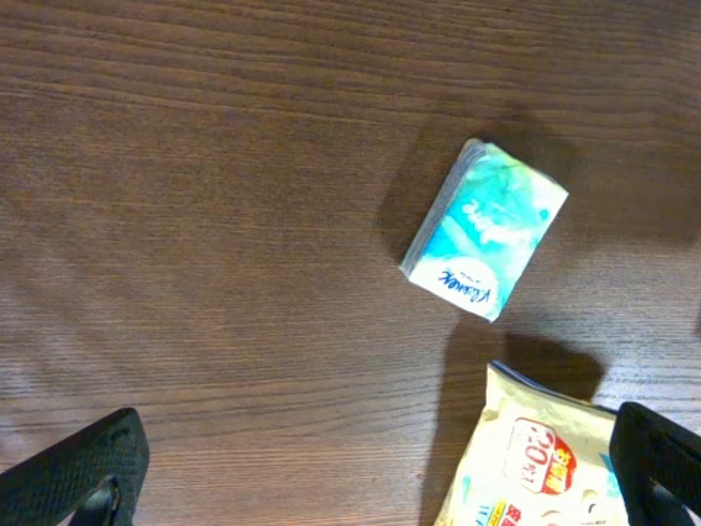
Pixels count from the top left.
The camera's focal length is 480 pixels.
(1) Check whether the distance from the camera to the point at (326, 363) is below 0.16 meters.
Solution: Nope
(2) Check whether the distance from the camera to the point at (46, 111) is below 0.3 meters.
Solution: Yep
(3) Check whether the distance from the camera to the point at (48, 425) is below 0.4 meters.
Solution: Yep
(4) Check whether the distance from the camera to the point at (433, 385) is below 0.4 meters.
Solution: Yep
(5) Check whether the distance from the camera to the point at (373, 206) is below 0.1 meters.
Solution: Nope
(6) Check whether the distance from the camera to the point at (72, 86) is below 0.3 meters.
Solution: Yep
